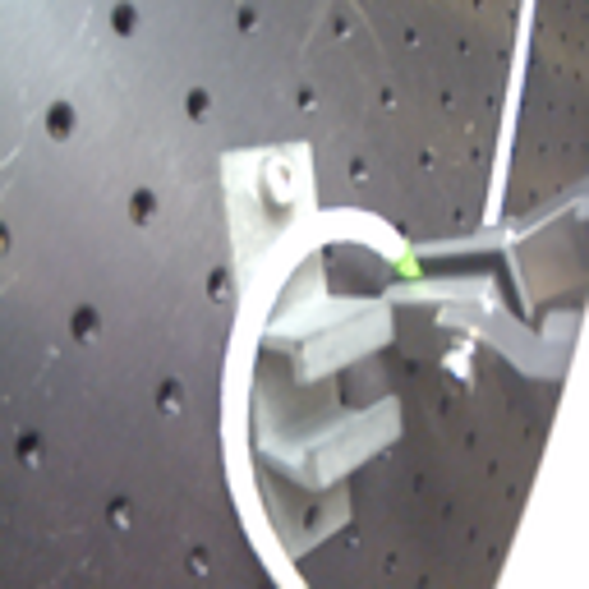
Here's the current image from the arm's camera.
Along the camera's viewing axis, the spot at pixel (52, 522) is 96 millimeters out.
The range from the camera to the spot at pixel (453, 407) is 184 millimeters.
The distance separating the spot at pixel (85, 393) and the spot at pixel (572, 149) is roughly 282 millimeters.
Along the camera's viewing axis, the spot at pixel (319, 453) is 106 millimeters out.
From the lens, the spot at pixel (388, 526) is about 163 millimeters away.
